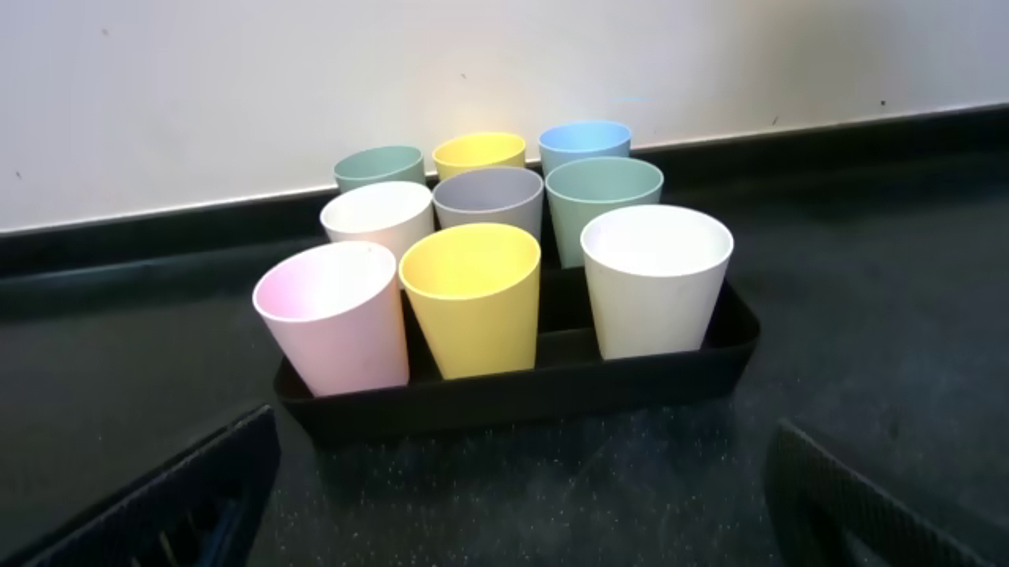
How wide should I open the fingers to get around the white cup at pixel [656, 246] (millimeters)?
Approximately 65mm.
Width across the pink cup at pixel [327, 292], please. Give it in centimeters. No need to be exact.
Probably around 6cm.
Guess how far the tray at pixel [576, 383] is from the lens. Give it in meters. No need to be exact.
Approximately 0.26m.
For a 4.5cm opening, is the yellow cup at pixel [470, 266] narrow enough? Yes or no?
No
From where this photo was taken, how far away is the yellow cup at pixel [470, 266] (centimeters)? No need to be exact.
About 30cm from the camera.
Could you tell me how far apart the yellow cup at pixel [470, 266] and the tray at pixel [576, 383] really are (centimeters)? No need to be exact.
Straight line: 9cm.
